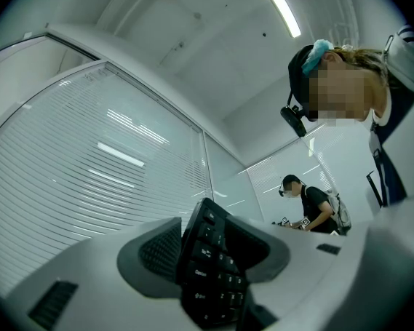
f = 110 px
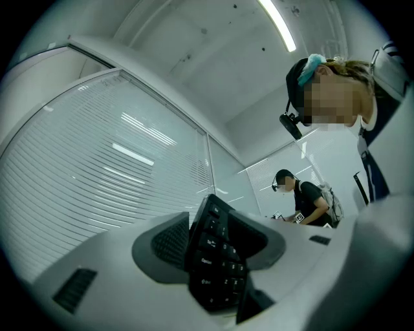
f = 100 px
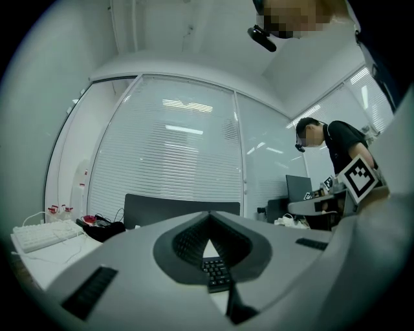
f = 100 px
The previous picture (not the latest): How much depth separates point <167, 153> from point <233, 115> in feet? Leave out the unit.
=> 6.0
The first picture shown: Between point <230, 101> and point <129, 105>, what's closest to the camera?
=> point <129, 105>
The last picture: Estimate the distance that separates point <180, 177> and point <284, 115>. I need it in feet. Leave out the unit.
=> 6.4
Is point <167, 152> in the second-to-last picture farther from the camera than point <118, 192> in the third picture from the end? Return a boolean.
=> true
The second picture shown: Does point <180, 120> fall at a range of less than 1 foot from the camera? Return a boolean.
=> false
